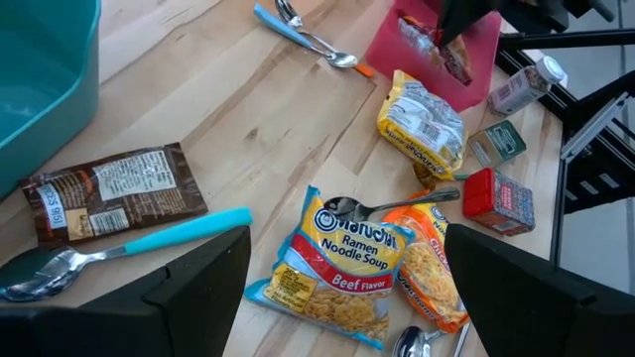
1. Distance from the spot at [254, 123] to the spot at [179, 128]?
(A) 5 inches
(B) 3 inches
B
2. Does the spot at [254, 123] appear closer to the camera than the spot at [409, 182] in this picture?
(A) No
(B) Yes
B
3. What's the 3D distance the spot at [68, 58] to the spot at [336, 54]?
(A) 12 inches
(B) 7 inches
A
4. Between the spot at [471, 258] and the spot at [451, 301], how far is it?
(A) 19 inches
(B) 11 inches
B
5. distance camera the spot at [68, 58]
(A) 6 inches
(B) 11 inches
B
